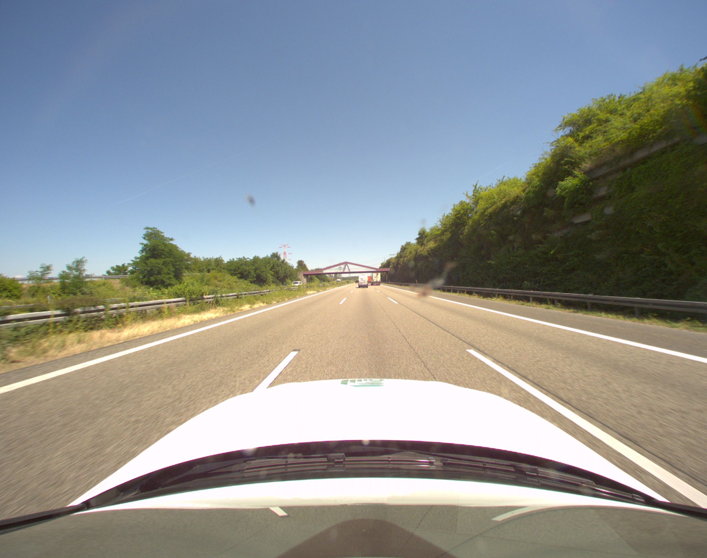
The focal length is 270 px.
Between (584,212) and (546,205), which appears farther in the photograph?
(546,205)

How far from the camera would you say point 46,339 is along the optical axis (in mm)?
6614

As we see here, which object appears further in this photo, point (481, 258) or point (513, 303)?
point (481, 258)

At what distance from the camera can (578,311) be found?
11116 millimetres

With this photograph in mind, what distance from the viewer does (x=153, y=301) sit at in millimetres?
10521

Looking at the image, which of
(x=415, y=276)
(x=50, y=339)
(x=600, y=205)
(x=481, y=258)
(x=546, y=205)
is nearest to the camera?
(x=50, y=339)

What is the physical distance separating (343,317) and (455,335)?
191 inches

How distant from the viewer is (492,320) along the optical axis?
9.55m

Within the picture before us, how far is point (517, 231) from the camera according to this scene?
22100mm

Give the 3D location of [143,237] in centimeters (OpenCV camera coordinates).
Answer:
(-3713, -725, 4797)

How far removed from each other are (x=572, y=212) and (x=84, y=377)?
71.8 ft

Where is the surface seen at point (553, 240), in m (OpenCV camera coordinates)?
(12.94, -2.47, 16.99)

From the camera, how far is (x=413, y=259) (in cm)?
6561

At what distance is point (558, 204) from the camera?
17.6 m

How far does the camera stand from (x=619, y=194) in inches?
532

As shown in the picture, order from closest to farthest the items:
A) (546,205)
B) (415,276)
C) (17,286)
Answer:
(546,205) < (17,286) < (415,276)

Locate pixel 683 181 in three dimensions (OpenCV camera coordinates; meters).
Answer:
(13.47, -3.93, 10.58)

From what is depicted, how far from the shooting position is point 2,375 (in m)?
4.55

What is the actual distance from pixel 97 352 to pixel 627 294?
59.7ft

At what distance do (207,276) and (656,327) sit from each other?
64.5 meters

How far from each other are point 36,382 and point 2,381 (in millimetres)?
668

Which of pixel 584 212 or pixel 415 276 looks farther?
pixel 415 276

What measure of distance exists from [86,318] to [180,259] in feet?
157
